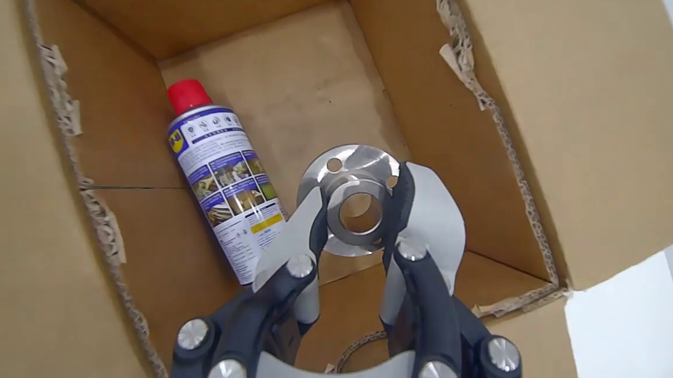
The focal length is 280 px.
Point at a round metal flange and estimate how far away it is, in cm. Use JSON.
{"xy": [347, 181], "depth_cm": 12.3}
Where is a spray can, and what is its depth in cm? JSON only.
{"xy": [222, 177], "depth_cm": 23.2}
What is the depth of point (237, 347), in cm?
6.6
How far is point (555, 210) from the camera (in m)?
0.151
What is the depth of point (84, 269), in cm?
13.9
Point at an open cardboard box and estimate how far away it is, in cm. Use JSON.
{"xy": [508, 83], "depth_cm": 14.9}
